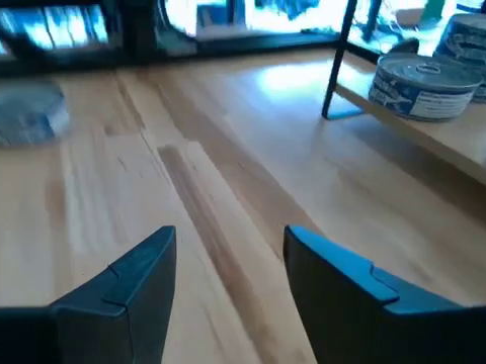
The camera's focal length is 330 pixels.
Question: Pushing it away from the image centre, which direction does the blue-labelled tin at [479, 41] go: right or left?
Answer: right

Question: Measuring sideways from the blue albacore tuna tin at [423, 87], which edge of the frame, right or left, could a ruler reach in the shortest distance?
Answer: right

